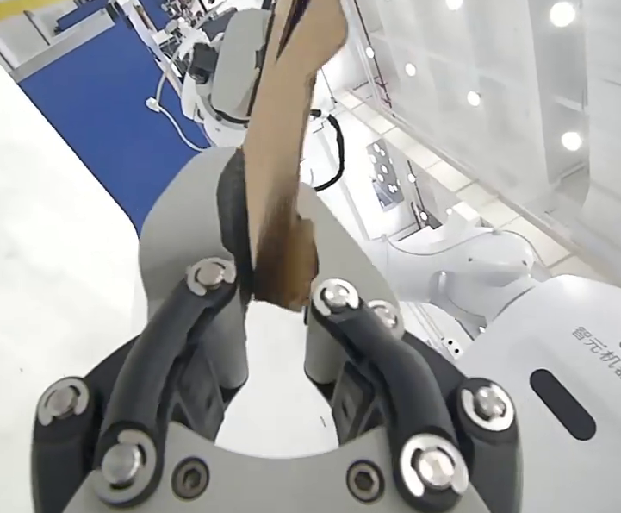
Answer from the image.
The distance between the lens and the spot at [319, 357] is 0.093 m.
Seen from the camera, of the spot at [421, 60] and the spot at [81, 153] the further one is the spot at [421, 60].
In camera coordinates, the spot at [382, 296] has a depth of 0.097 m.
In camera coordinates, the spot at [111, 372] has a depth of 0.080 m.
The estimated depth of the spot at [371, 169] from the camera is 7.114 m.
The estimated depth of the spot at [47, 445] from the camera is 0.068 m.
